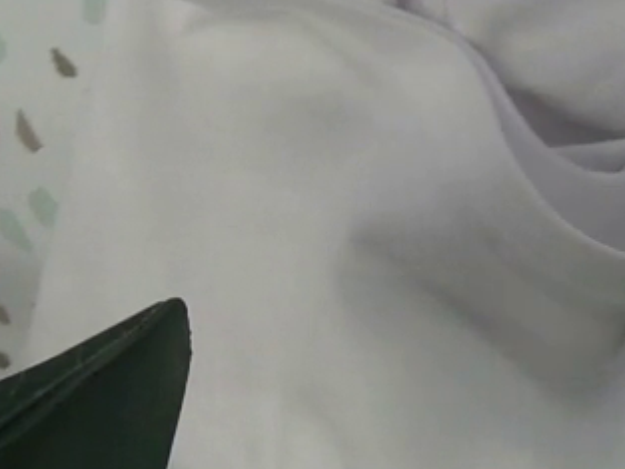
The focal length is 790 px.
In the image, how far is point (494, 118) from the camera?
6.76 inches

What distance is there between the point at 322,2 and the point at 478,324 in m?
0.087

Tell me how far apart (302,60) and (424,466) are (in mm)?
113

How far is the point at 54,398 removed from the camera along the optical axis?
0.100 metres

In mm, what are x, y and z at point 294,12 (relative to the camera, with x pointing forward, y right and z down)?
(194, -4, -54)

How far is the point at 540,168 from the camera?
0.173 meters

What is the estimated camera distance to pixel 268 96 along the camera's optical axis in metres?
0.206

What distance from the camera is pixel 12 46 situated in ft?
0.819

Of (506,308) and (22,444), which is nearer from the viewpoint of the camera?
(22,444)

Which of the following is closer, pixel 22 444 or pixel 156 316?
pixel 22 444

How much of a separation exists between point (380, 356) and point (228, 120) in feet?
0.245

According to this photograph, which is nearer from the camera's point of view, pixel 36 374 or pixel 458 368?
pixel 36 374

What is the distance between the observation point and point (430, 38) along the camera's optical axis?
17.9 cm

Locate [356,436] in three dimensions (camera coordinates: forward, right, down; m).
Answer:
(0.220, 0.013, 0.056)

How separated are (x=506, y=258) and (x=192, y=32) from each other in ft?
0.331

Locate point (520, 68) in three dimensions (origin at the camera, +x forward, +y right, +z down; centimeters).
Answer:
(18.8, 5.1, -4.1)

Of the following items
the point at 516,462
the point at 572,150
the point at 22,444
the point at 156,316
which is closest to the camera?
the point at 22,444

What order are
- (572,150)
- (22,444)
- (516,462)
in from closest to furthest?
(22,444) < (572,150) < (516,462)

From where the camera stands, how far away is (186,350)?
0.503ft

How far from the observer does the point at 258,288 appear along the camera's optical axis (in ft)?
0.734

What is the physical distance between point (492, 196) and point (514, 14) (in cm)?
4.6

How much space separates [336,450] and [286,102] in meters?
0.098

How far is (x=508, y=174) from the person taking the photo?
0.561 ft
